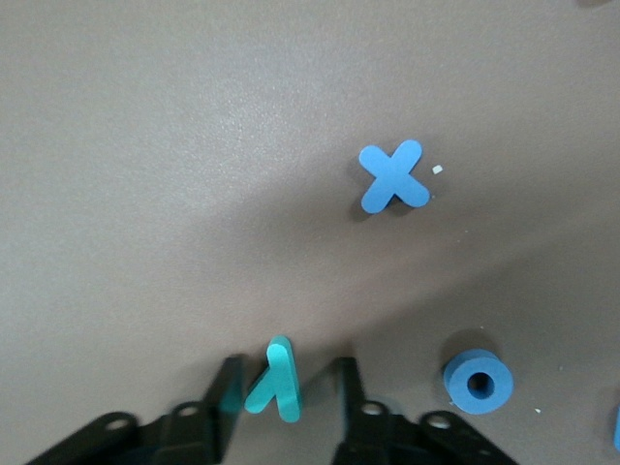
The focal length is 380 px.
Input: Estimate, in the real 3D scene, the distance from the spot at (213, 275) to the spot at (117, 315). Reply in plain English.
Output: The segment joining the spot at (213, 275) and the spot at (117, 315) has a length of 1.8 inches.
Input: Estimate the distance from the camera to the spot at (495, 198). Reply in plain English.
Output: The depth of the spot at (495, 198) is 5.6 inches.
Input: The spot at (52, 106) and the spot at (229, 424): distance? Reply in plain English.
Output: From the spot at (52, 106) to the spot at (229, 424) it is 5.6 inches.
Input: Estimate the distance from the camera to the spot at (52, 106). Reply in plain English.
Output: The distance from the camera to the spot at (52, 106) is 5.7 inches.
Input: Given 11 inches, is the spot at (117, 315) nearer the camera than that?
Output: yes
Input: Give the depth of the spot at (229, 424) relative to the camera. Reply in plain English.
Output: The z-distance from the camera to the spot at (229, 424) is 5.7 inches.
